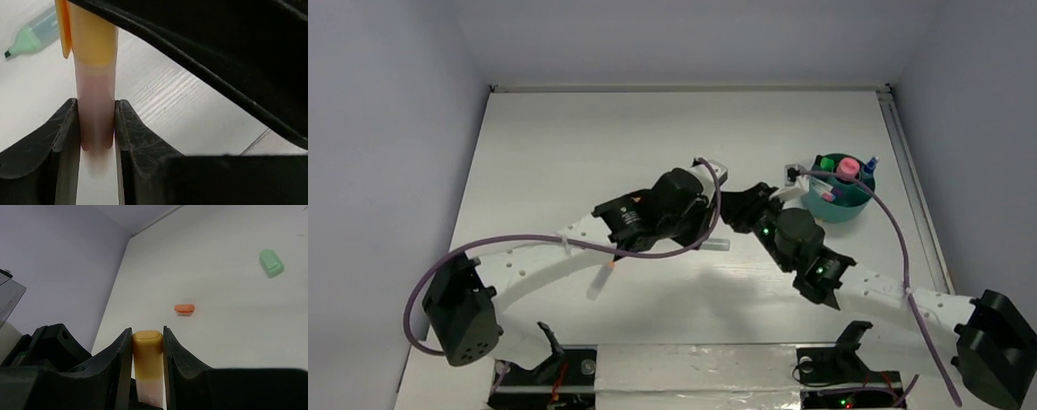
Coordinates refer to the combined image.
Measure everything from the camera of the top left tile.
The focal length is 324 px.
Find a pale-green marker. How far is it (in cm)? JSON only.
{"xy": [31, 41], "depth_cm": 27.4}
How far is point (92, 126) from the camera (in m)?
0.127
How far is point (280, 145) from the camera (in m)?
0.343
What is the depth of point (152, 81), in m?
0.307
